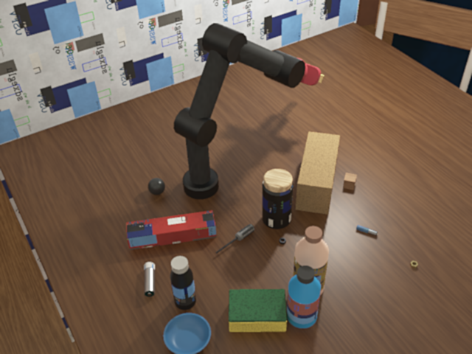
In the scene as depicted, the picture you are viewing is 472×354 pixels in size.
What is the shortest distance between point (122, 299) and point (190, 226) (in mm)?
202

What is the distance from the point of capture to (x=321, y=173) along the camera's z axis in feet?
3.970

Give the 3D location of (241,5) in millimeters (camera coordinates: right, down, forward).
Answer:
(16, -484, 1578)

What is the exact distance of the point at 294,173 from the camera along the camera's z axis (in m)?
1.331

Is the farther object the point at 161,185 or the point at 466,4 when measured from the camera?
the point at 466,4

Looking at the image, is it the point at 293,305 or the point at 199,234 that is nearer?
the point at 293,305

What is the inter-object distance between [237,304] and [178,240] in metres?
0.223

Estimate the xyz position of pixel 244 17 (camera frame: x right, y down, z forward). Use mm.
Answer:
(24, -460, 1607)

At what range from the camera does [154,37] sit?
58.68 inches

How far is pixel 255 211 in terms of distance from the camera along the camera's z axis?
1.246m

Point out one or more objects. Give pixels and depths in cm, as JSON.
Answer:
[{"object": "cube", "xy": [349, 181], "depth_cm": 127.2}, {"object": "screwdriver", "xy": [240, 234], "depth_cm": 117.5}]

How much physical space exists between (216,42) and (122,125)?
1.578 ft

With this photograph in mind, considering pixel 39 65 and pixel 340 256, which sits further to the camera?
pixel 39 65

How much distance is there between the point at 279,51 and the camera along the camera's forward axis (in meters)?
1.203

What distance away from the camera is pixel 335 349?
3.269 ft

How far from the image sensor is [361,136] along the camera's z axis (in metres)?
1.426

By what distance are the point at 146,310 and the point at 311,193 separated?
0.421 meters

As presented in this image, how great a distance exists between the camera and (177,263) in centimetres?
99.7
